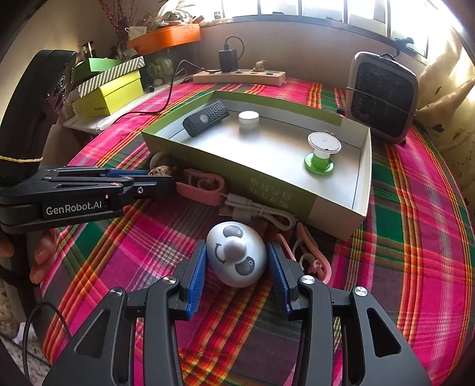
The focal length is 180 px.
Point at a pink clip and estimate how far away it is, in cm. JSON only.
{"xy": [202, 193], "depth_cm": 14.6}
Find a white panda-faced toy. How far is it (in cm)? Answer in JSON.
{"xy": [234, 247], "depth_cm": 10.2}
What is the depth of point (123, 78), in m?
0.369
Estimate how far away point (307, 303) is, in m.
0.066
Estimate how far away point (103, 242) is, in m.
0.139
